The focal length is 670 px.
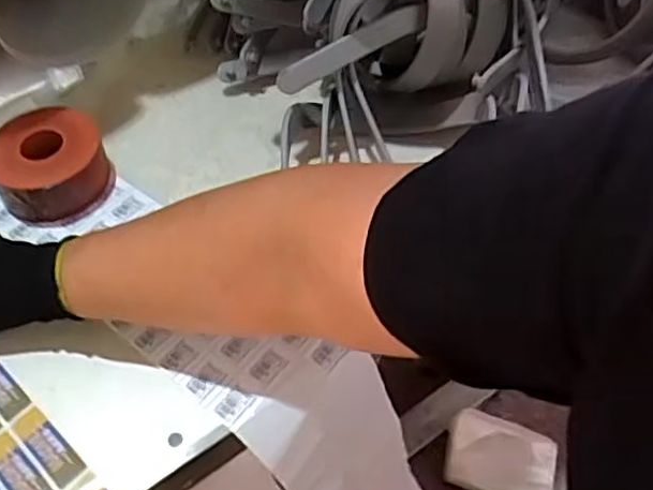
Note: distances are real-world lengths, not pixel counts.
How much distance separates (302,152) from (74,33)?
27.8 cm

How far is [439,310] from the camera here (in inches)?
11.90

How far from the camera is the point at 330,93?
0.574 metres

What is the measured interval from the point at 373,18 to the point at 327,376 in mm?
280

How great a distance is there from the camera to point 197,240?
396 millimetres

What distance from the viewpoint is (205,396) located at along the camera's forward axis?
46.2cm

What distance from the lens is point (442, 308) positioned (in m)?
0.301

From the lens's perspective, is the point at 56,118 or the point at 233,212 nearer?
the point at 233,212

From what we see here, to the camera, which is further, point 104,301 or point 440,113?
point 440,113

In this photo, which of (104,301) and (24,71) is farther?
(24,71)

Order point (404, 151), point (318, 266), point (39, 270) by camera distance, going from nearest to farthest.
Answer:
point (318, 266) < point (39, 270) < point (404, 151)

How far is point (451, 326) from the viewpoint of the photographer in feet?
0.983

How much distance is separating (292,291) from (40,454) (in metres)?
0.206

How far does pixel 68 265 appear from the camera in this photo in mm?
438

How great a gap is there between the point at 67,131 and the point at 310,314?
0.997ft

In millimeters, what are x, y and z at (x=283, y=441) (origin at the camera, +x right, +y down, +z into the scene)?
(-30, 130, 461)

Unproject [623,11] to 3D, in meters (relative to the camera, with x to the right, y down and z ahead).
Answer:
(0.295, -0.238, 0.714)

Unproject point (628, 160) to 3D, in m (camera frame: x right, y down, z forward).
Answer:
(0.087, -0.026, 0.211)

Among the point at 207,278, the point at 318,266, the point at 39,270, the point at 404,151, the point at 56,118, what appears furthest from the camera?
the point at 404,151

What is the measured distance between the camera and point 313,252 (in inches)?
13.87

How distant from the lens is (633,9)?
71.1 cm

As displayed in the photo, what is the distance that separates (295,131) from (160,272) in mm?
226

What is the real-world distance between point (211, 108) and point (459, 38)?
23.7 centimetres
